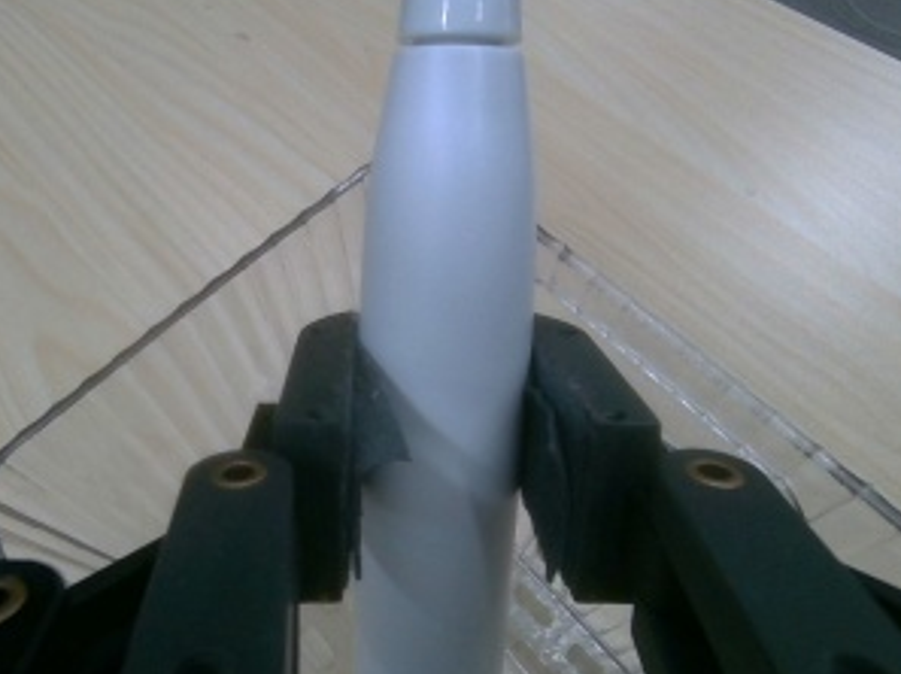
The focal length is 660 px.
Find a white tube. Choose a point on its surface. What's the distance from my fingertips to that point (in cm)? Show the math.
Where the fingertips would meet: pixel (427, 360), depth ≈ 11.2 cm
White tube: pixel (444, 329), depth ≈ 8.3 cm
Forward = object depth − fingertip depth = 8.3 − 11.2 = -2.9 cm
Right of the fingertips ≈ 0.0 cm
Down from the fingertips ≈ -0.6 cm
Total distance = √(forward² + right² + down²) = √((-2.9)² + 0.0² + (-0.6)²) = 3.0 cm
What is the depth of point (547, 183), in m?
0.262
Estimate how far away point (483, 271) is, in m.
0.083
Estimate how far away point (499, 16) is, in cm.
8.2
